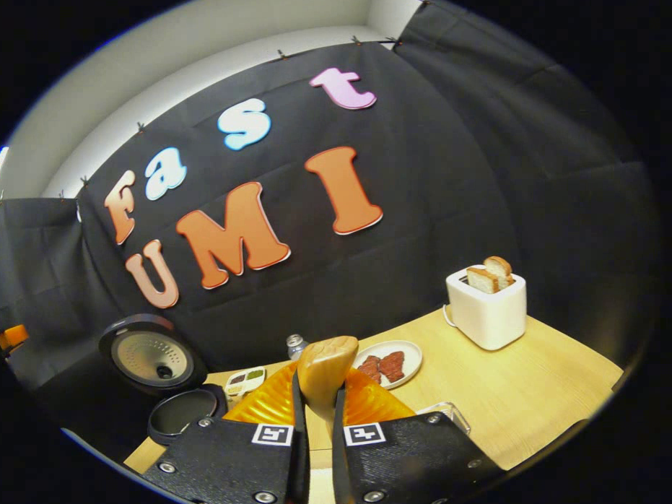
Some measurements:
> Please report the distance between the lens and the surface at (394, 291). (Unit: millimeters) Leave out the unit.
725
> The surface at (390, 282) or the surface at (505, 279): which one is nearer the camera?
surface at (505, 279)
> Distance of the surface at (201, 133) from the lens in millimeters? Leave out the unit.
644
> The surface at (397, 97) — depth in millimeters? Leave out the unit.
639
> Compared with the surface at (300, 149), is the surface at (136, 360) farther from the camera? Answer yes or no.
no
